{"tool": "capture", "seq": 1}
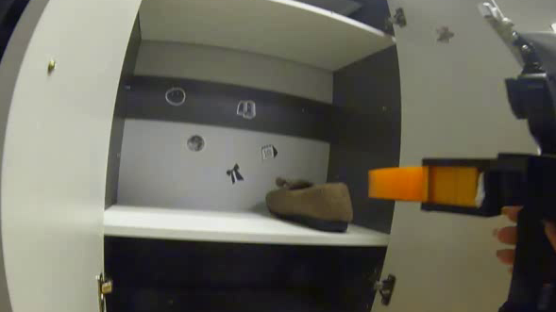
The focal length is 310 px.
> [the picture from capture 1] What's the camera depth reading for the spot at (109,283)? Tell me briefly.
Maybe 11.9 in.
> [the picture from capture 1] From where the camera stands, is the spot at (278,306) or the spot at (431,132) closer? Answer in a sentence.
It looks like the spot at (431,132) is nearer.
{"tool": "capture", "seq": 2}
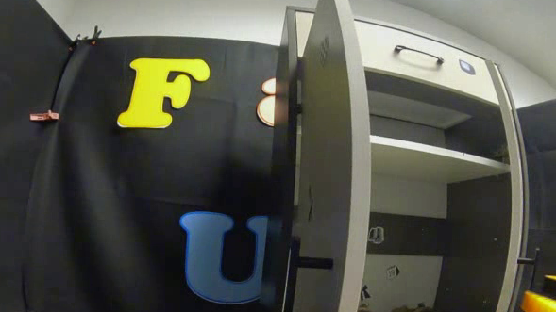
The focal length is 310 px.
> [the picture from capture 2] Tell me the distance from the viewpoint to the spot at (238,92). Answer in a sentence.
The camera is 43.8 in from the spot at (238,92).
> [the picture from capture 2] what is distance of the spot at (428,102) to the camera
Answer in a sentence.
The depth is 26.0 in.
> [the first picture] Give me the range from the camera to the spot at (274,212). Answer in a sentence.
It's about 23.5 in away.
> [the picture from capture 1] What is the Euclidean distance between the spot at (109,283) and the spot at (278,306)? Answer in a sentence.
It's about 13.7 in.
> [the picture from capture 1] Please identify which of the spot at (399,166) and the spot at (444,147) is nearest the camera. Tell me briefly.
The spot at (444,147), it seems.
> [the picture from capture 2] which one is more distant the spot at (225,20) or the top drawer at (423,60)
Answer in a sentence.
I think the spot at (225,20).
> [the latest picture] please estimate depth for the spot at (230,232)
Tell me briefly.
About 37.3 in from the camera.
